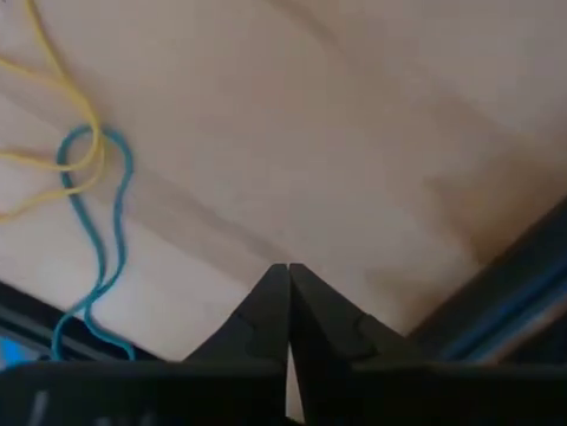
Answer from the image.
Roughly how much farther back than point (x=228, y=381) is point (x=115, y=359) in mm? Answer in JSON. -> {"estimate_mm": 164}
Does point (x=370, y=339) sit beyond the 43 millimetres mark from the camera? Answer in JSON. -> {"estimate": true}
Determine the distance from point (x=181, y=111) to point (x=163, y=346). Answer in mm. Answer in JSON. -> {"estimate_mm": 124}
